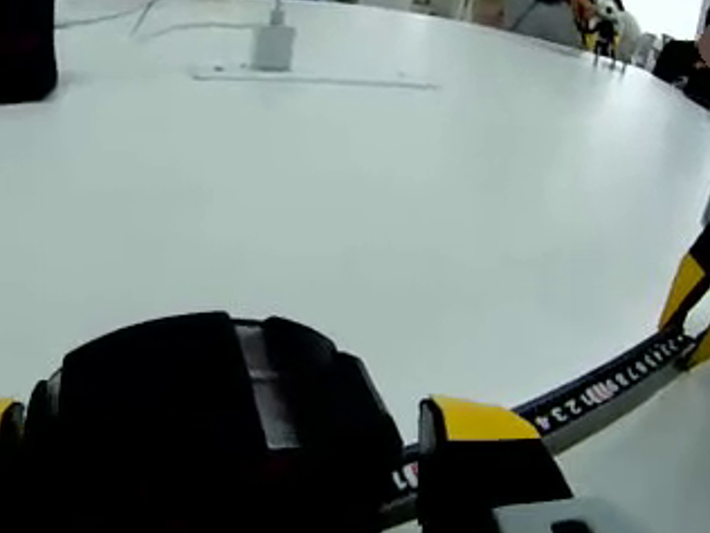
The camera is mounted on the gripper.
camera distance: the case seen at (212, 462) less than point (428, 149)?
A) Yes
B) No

A

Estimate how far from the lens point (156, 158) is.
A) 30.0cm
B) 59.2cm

A

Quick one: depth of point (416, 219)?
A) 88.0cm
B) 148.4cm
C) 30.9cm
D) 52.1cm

C

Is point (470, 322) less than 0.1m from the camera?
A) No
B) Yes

A

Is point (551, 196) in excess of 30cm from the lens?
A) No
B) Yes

B

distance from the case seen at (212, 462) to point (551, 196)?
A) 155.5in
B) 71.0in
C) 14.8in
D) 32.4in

C

